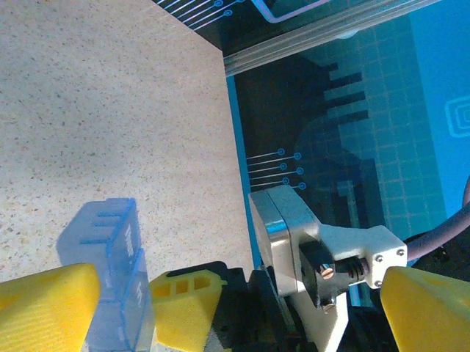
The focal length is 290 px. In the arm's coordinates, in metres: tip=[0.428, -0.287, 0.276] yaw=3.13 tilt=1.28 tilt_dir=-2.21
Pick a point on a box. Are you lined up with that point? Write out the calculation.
Box: at (111, 264)
Going straight down, the gripper lands at: (127, 282)
Error right in the picture: about -0.015 m
Error up in the picture: about 0.005 m
Picture right, in the arm's axes = (cos(yaw), sin(yaw)) = (cos(3.13), sin(3.13)) = (-1.000, 0.012)
Picture up, in the arm's axes = (-sin(yaw), cos(yaw)) = (-0.012, -1.000)
Move = error right * picture right + error up * picture up = -0.015 * (-1.000, 0.012) + 0.005 * (-0.012, -1.000) = (0.015, -0.005) m
Target = tip + move = (0.428, -0.287) + (0.015, -0.005) = (0.443, -0.292) m
Distance to move = sqrt(0.015^2 + (-0.005)^2) = 0.016 m
Lined up (within 0.02 m)? 0.016 < 0.02, so yes
